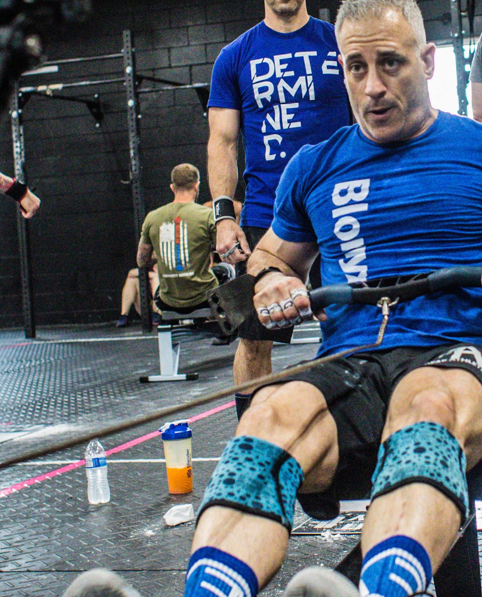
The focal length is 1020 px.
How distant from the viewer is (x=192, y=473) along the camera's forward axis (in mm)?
3151

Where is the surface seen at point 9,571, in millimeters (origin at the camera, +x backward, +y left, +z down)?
(-2306, 531, 627)

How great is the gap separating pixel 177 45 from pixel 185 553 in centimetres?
960

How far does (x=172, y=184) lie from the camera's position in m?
6.27

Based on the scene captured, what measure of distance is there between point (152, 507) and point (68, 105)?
30.3 ft

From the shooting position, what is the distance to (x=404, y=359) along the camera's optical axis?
5.30 feet

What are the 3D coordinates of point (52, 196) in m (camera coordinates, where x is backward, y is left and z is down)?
(-11.56, 2.14, -1.16)

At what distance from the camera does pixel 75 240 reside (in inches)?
455

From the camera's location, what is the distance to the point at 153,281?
1012 cm

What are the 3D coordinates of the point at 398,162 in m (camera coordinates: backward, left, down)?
(-1.79, -0.27, -0.24)

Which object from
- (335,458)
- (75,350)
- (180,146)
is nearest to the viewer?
(335,458)

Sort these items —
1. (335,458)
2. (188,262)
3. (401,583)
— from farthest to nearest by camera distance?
(188,262), (335,458), (401,583)

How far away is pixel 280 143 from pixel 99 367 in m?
3.71

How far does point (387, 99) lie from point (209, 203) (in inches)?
342

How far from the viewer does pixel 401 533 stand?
3.86ft

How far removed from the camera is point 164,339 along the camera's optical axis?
567 centimetres

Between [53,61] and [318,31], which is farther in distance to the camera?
[53,61]

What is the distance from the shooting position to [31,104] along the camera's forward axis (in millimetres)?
11710

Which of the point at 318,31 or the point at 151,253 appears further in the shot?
the point at 151,253

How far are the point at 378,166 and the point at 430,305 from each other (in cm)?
28

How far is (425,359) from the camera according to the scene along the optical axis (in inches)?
62.2

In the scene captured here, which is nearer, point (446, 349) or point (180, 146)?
point (446, 349)

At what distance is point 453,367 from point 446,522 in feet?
1.08
